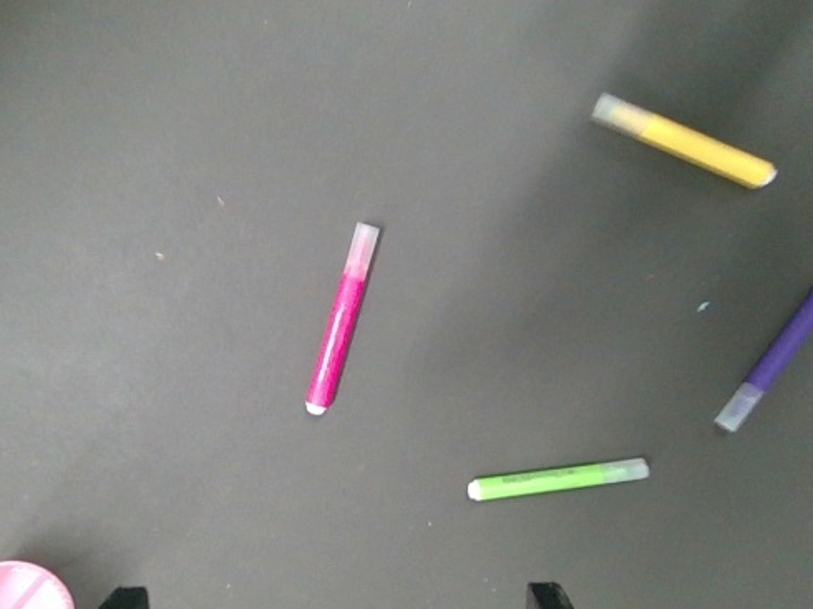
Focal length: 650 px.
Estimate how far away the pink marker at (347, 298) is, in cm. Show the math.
Actual size ≈ 13.3 cm
Edge pixels: (315, 413), (368, 227)
Apparent size = √((368 − 315)² + (413 − 227)²) = 193 px
Distance from the camera = focal length × actual size ÷ apparent size = 650 × 13.3 ÷ 193 = 44.8 cm
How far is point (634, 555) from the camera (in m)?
0.500
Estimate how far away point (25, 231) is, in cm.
42.2
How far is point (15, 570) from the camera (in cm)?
46.0
